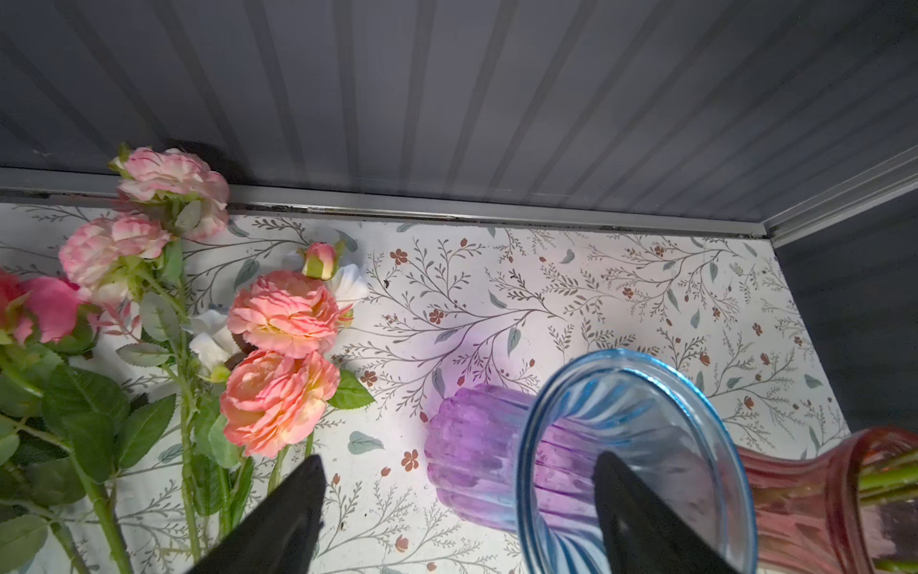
- Hey, how wide's the coral rose at pixel column 278, row 393? A rough figure will do. Use a full sentence.
- For the coral rose at pixel column 278, row 393, the width is 0.07 metres.
- Compute the depth of the pink vase at pixel column 817, row 535 in camera coordinates. A rough figure will do. Use a full sentence.
- The camera sees the pink vase at pixel column 817, row 535 at a depth of 0.16 metres.
- Checking: how far is the stem at pixel column 93, row 489 from the purple-blue vase at pixel column 514, row 497? A rough figure will do. Use a full sentence.
- The distance separating the stem at pixel column 93, row 489 and the purple-blue vase at pixel column 514, row 497 is roughly 0.30 metres.
